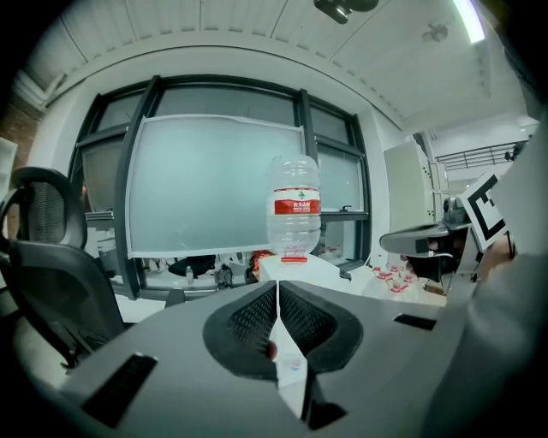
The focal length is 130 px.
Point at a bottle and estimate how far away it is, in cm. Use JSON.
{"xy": [294, 222], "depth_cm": 47.1}
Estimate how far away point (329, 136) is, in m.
1.371
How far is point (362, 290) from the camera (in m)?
1.024
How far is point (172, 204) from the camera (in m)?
0.837
